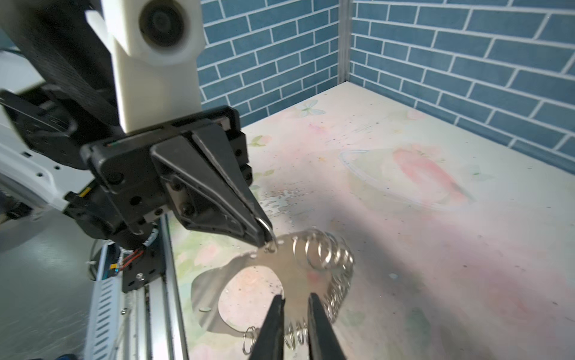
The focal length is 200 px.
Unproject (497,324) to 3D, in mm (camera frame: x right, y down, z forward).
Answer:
(263, 163, 255)

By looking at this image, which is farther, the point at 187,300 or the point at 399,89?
the point at 399,89

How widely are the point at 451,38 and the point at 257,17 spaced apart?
19.48 inches

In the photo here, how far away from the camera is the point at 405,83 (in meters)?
0.616

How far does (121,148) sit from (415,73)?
708 mm

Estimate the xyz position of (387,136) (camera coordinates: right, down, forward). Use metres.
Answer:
(0.255, -0.124, 0.528)

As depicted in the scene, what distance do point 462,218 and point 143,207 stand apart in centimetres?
45.8

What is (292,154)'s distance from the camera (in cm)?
53.7

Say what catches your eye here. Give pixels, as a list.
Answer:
- key ring [272, 235]

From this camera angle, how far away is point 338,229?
1.231 ft

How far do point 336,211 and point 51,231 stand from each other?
2.181 ft

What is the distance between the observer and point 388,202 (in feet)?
1.304

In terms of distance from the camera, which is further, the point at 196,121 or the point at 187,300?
the point at 187,300

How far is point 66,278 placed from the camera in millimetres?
393

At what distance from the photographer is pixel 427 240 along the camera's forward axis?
1.106 ft

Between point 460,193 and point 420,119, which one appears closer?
point 460,193

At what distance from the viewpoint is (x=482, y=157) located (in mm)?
438

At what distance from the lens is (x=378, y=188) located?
0.423 metres
